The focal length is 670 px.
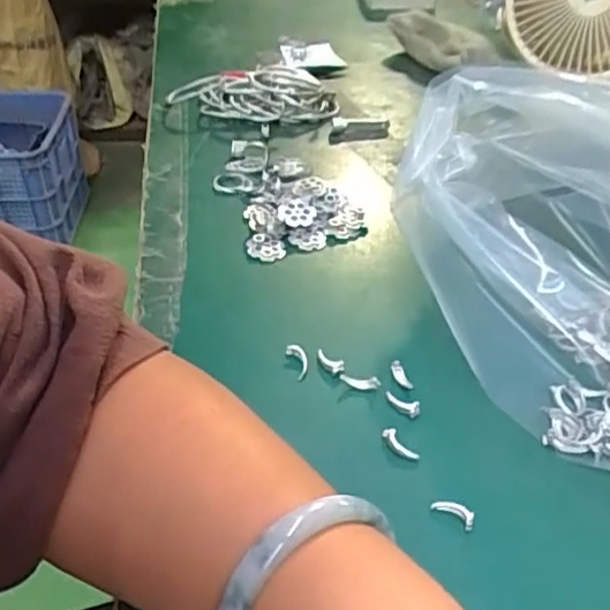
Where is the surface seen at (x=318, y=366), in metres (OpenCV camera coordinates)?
(0.008, 0.033, 0.368)

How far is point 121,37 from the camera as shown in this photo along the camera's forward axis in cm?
172.5

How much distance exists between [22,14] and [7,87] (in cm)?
21.4

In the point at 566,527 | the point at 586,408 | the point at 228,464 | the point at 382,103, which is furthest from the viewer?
the point at 382,103

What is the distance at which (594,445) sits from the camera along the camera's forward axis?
0.334 metres

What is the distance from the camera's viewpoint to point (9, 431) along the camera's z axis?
0.234m

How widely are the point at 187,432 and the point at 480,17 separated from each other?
0.809m

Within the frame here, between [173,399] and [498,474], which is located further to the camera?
[498,474]

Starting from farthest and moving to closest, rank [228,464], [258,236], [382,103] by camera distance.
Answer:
[382,103] > [258,236] > [228,464]

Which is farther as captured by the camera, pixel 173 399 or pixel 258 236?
pixel 258 236

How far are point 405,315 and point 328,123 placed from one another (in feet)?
0.799

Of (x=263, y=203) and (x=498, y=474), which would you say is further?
(x=263, y=203)

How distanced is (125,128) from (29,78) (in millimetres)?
353

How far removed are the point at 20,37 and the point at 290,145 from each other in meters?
1.144

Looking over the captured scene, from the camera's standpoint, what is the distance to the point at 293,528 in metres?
0.201

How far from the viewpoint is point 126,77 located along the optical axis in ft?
5.859

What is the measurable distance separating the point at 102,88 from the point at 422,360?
1683 mm

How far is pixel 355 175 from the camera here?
0.525 m

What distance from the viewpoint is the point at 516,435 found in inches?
13.39

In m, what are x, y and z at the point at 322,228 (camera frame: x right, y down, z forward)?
(0.012, -0.053, 0.461)

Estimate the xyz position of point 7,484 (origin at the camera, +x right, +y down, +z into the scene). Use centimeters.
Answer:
(-10.5, 6.3, 23.5)

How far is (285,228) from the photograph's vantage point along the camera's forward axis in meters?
0.454

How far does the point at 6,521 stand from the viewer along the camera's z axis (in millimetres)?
236
